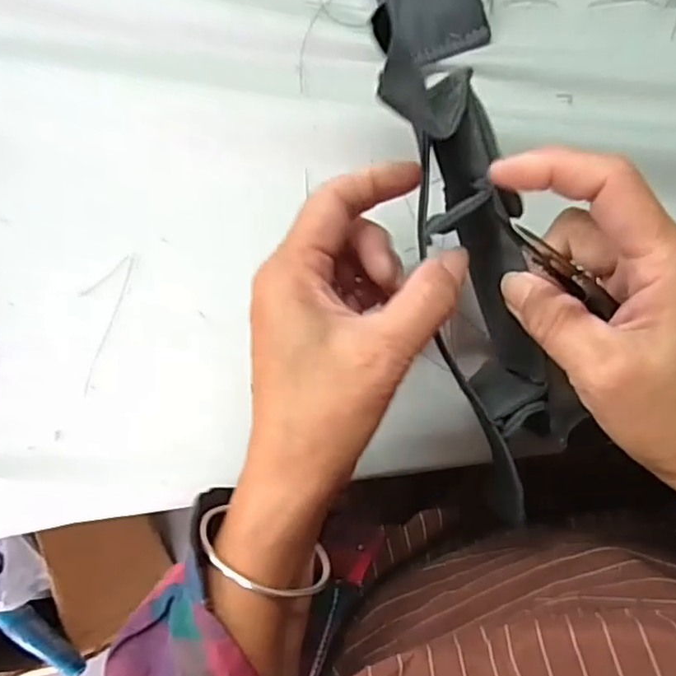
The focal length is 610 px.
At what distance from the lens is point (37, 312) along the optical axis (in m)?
0.384

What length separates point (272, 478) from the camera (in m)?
0.229

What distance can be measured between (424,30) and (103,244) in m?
0.196

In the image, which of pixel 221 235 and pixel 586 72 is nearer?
pixel 586 72

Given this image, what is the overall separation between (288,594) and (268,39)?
265 millimetres

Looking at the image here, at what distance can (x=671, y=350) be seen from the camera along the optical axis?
7.81 inches

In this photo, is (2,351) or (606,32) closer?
(606,32)

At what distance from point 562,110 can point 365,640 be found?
29.2cm

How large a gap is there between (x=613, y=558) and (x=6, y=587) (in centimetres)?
82.9

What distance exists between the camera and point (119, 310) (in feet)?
1.220

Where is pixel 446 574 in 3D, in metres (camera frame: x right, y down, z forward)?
(0.063, 0.137, 0.330)

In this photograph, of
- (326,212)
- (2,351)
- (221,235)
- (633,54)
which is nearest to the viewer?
(326,212)

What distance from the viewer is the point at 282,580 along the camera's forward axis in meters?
0.240

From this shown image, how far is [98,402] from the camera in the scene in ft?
1.222

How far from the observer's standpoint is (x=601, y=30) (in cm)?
30.6

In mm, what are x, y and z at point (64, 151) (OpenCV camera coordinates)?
(-131, -87, 383)

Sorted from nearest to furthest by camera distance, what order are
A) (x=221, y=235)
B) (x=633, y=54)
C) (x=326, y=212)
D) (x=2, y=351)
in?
1. (x=326, y=212)
2. (x=633, y=54)
3. (x=221, y=235)
4. (x=2, y=351)

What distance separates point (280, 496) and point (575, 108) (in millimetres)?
231

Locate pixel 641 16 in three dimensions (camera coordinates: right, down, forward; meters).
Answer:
(0.146, -0.148, 0.301)

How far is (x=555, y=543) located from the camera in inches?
12.22

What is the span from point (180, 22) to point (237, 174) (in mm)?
77

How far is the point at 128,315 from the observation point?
0.371 metres
